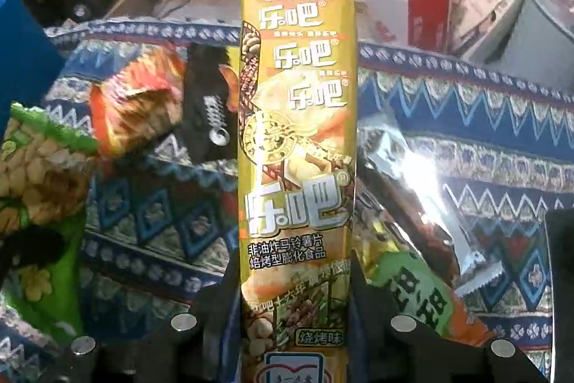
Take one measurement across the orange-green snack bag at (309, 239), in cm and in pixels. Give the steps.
Physical size ≈ 3.2 cm
Opposite edges: (239, 239), (351, 240)
Apparent size = √((351 − 239)² + (240 − 239)²) = 112 px
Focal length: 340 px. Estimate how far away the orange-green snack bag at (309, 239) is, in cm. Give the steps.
Depth = focal length × physical size / apparent size = 340 × 3.2 / 112 = 9.7 cm
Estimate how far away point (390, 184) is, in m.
0.212
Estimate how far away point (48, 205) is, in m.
0.139
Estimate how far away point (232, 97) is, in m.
0.196
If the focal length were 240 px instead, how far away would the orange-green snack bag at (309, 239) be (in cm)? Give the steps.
Depth = focal length × physical size / apparent size = 240 × 3.2 / 112 = 6.9 cm
